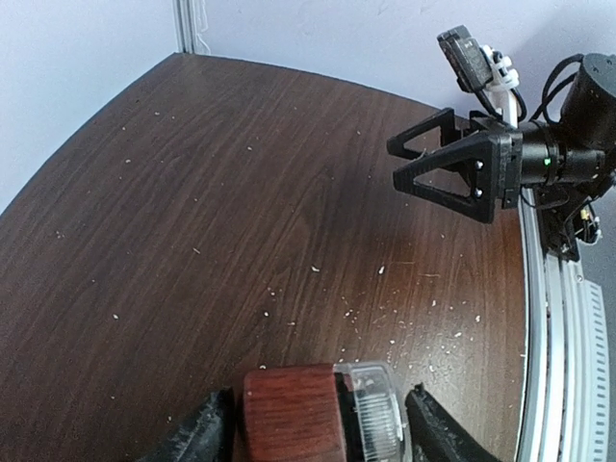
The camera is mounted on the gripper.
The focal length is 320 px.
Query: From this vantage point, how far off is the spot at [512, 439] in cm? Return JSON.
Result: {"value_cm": 23.5}
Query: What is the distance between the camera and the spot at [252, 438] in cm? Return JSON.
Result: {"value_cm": 6.9}
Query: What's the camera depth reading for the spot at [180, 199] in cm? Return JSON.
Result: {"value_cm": 35.5}
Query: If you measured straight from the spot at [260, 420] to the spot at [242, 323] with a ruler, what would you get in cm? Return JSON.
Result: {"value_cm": 22.0}
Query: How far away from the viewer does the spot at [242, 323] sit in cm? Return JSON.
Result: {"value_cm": 28.3}
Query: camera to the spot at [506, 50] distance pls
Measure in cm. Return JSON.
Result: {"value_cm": 43.7}
